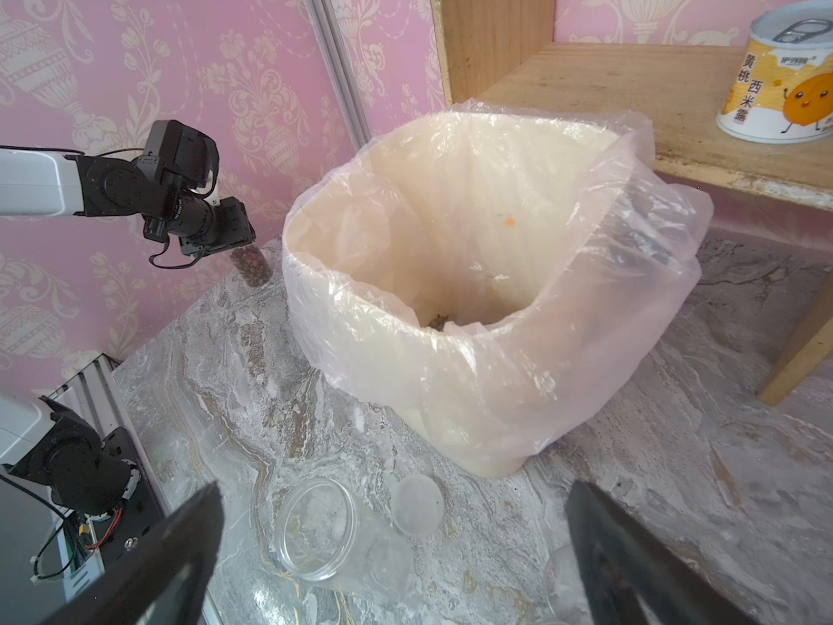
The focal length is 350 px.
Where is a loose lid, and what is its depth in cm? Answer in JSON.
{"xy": [416, 504], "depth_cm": 37.3}
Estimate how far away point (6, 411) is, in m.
0.35
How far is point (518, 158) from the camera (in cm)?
30.6
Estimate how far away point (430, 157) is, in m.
0.34
